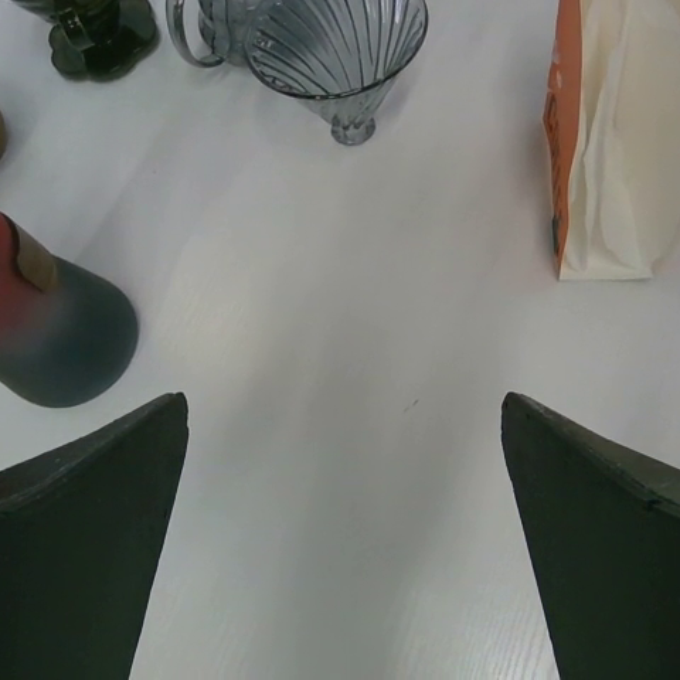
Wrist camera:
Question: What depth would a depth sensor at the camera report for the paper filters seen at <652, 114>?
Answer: 26 cm

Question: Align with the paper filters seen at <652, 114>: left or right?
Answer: right

